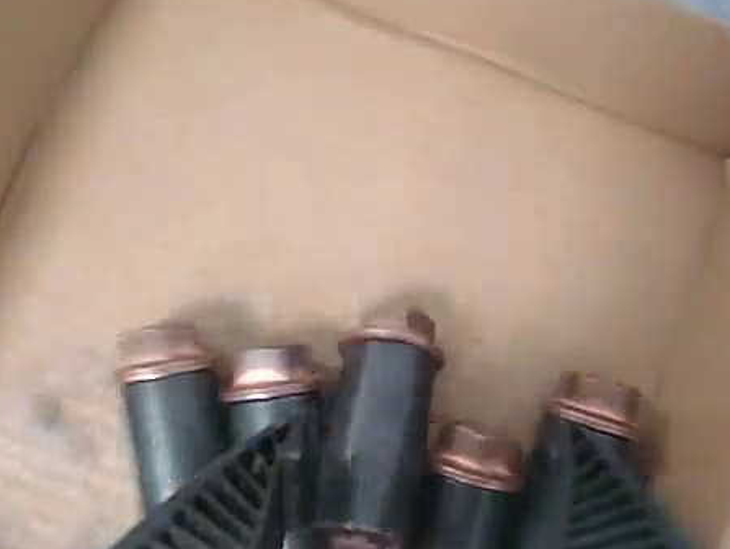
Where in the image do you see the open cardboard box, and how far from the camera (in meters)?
(557, 25), 0.145 meters

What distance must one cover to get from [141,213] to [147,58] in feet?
0.113

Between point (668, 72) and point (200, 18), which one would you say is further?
point (200, 18)

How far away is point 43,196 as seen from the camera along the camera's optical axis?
0.161 m

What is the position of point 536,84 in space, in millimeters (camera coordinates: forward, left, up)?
(166, -38, 42)

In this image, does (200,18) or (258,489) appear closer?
(258,489)

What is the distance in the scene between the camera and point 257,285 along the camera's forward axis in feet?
0.517

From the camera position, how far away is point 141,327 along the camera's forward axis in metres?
0.156

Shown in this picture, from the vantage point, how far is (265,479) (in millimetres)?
112

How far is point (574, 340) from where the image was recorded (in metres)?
0.153

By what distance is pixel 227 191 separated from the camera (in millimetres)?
161

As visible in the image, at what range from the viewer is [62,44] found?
6.29 inches

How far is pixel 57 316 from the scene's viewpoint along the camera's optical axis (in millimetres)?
157

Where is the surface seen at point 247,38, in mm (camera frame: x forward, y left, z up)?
(167, 26, 52)

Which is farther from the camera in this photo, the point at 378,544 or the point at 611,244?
the point at 611,244

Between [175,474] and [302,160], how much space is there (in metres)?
0.070

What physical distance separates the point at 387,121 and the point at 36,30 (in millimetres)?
71
